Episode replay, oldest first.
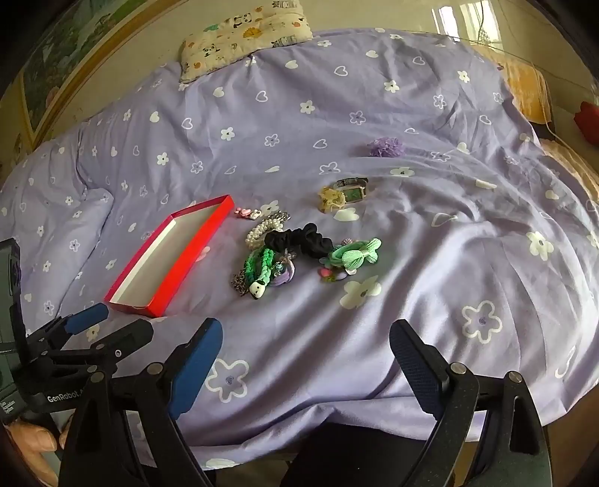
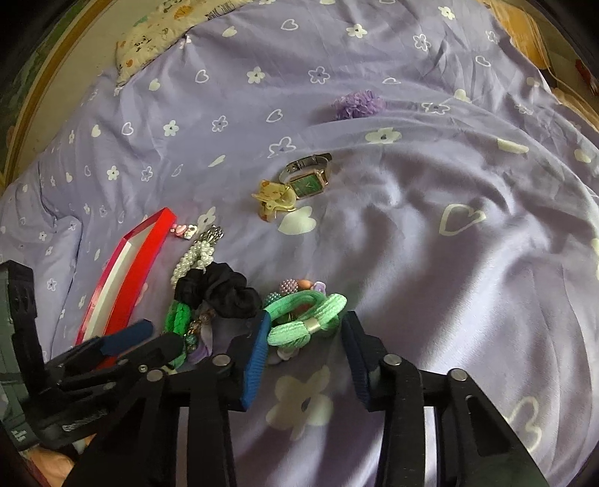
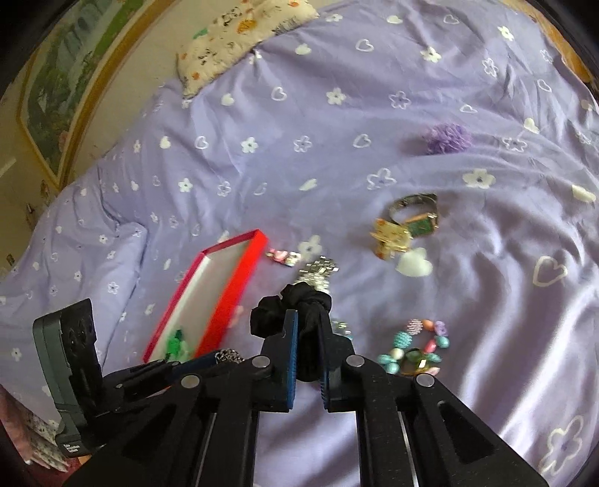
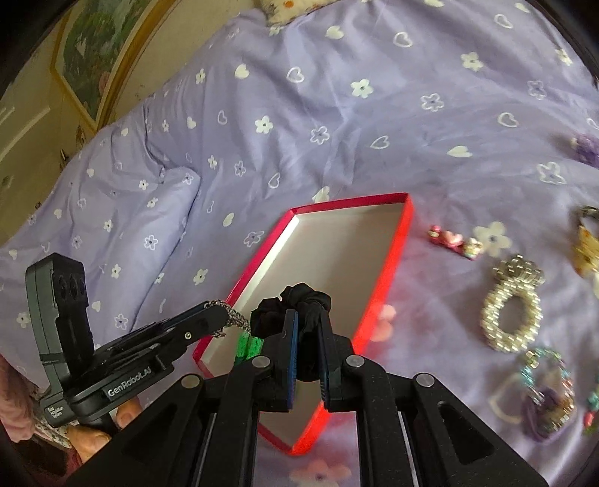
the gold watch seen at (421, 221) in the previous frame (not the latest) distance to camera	21.4 centimeters.
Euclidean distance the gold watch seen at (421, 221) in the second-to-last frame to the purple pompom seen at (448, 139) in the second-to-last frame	16.5 centimeters.
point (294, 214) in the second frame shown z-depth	21.4 centimeters.
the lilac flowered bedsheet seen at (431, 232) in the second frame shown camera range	14.1 centimeters.
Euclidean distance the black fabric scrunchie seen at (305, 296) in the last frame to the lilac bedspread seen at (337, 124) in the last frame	40.8 centimeters.
